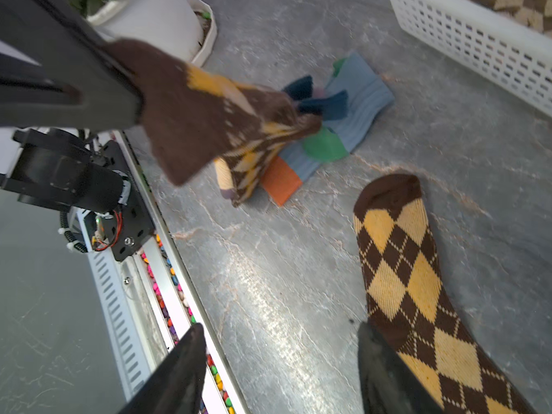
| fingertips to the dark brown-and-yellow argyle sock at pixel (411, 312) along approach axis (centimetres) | 11.5 |
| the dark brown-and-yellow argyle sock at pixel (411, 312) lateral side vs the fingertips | right |
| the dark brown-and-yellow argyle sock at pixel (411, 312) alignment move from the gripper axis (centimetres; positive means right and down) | (12.1, 12.3) |
